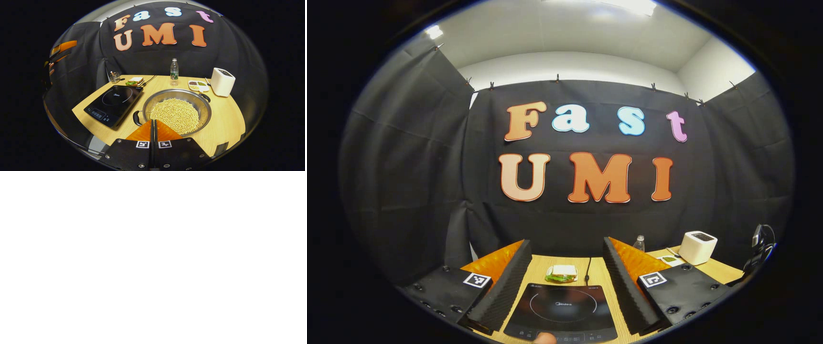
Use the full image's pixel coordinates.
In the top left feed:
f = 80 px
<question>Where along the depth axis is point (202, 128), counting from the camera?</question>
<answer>21.3 centimeters</answer>
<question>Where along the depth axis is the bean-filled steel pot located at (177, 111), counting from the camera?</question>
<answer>30.6 centimeters</answer>
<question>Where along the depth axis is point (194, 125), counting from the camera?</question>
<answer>22.1 centimeters</answer>
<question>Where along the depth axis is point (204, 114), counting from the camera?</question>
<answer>22.8 centimeters</answer>
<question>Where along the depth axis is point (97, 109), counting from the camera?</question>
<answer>30.3 centimeters</answer>
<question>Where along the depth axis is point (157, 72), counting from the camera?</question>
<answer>83.1 centimeters</answer>
